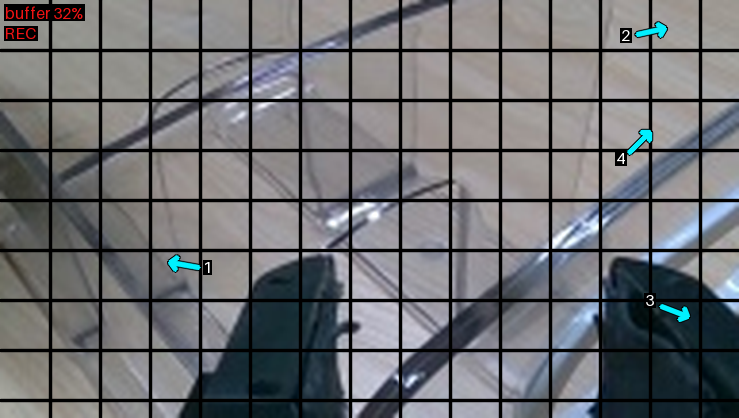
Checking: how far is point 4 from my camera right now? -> 35.4 cm
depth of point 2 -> 41.4 cm
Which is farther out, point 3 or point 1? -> point 1
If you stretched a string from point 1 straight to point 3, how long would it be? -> 24.1 cm
